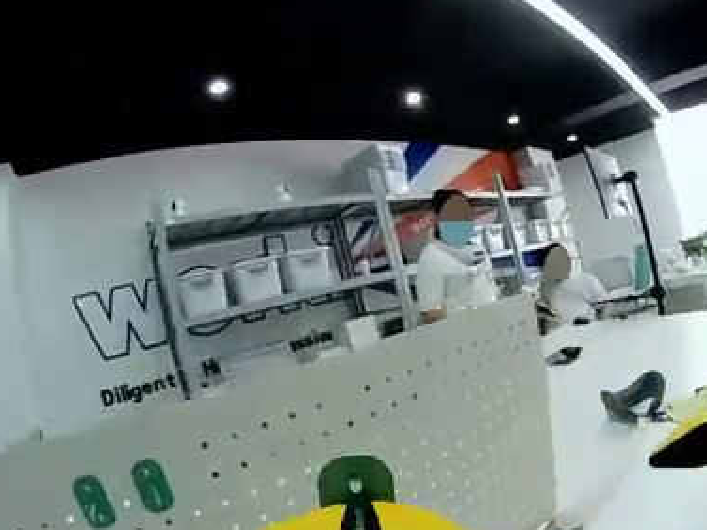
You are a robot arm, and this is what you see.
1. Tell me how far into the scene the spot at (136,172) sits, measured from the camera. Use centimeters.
~251.2 cm.
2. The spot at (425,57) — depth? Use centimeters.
~302.5 cm.
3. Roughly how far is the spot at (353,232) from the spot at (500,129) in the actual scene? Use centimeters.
~269.9 cm.
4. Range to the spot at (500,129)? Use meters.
~4.615 m.
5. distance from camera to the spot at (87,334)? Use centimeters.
~213.0 cm.
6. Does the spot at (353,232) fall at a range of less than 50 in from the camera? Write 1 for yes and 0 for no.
0
